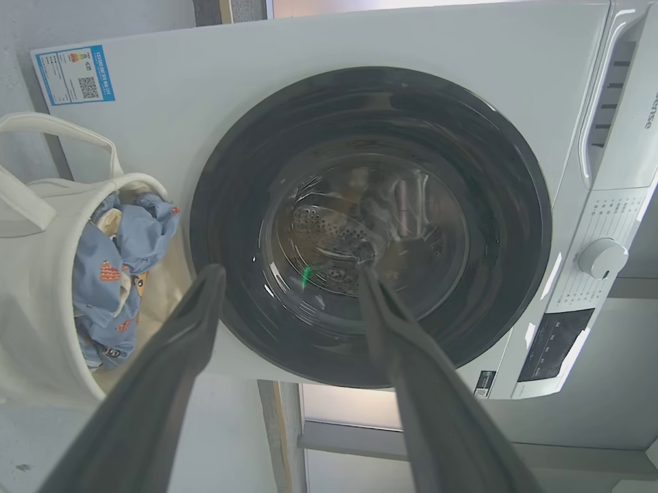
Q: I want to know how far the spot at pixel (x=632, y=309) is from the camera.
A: ~146.0cm
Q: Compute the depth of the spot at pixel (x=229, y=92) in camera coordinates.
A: ~40.4cm
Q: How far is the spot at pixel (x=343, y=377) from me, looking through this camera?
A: ~57.6cm
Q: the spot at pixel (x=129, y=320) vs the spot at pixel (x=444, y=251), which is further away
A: the spot at pixel (x=444, y=251)
